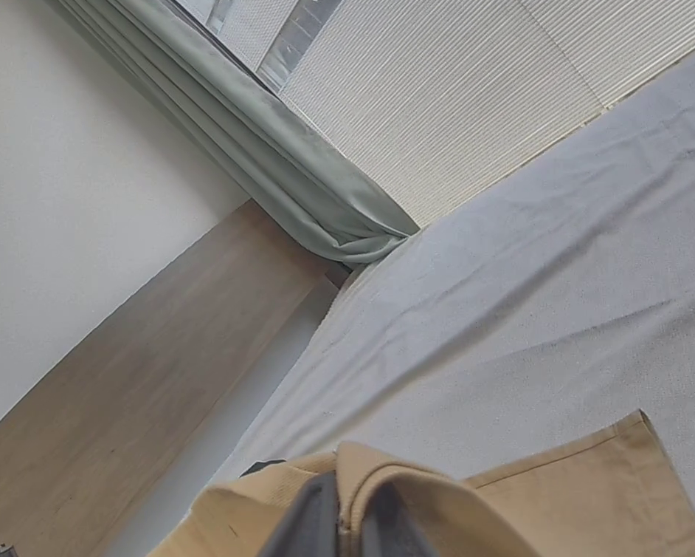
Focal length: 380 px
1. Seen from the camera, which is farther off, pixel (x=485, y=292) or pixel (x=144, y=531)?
pixel (x=144, y=531)
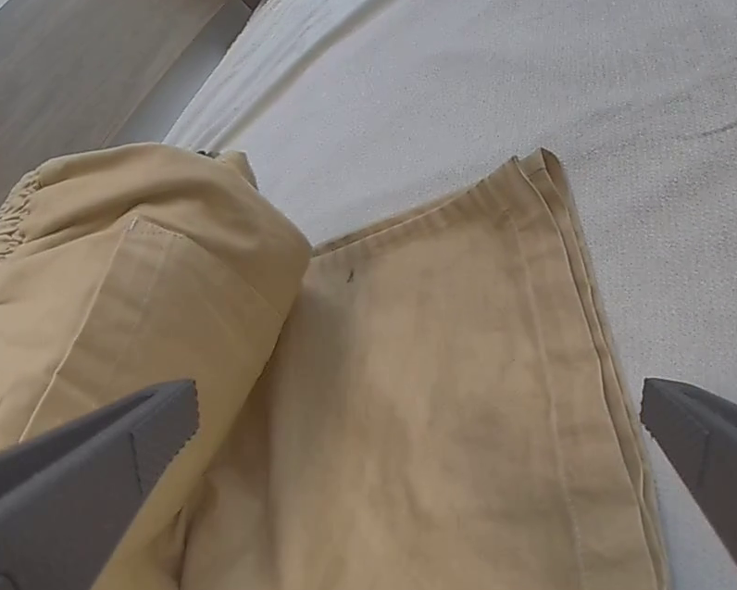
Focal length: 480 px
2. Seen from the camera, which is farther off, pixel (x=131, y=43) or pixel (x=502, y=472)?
pixel (x=131, y=43)
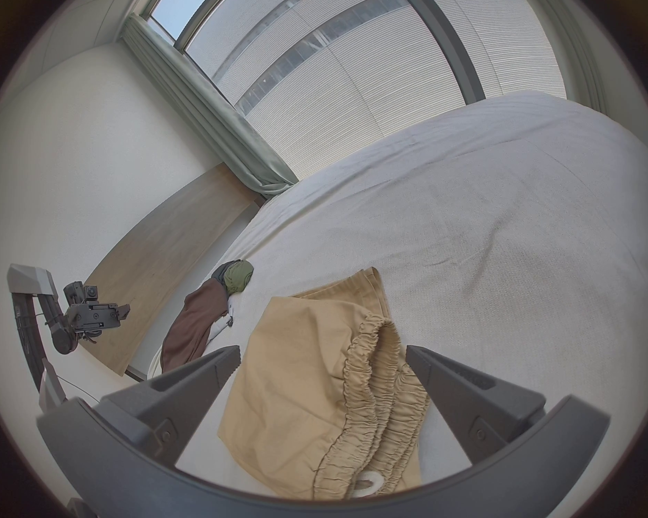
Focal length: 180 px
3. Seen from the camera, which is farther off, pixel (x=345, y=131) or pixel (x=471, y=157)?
pixel (x=345, y=131)
